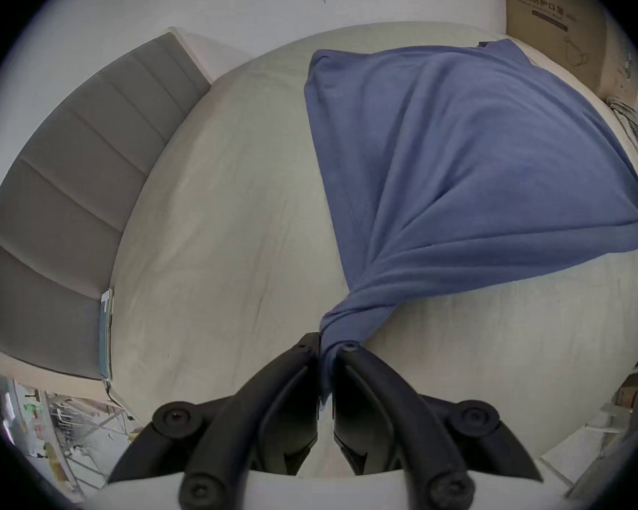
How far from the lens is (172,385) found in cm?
14.7

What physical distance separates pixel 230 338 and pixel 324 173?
161 millimetres

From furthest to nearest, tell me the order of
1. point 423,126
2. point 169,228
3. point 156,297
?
point 169,228
point 156,297
point 423,126

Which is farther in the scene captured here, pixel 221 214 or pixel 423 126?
pixel 221 214

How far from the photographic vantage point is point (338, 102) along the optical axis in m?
0.208

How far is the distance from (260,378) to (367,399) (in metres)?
0.040

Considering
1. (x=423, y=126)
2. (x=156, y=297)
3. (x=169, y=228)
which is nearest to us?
(x=423, y=126)

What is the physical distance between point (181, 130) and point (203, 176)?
385 mm

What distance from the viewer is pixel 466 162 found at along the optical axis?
13.8 centimetres

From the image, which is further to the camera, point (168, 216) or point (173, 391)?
point (168, 216)

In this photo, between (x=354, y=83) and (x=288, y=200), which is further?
(x=354, y=83)

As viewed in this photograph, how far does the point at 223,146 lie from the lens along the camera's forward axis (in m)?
0.269

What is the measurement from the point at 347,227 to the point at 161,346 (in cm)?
22.5

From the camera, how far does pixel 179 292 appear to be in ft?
0.607

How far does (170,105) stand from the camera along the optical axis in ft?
1.424

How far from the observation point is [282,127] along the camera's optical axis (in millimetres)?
235

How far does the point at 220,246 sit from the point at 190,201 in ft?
0.370

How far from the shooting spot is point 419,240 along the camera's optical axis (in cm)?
13.0

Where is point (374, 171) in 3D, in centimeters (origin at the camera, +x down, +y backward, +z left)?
(-7.0, -16.1, -4.6)

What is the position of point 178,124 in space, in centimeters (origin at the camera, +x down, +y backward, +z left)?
(-41.7, -48.1, 45.6)

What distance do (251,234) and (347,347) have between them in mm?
131

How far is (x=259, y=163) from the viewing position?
0.217 metres

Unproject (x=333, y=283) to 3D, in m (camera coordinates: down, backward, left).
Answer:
(0.019, -0.140, -0.010)
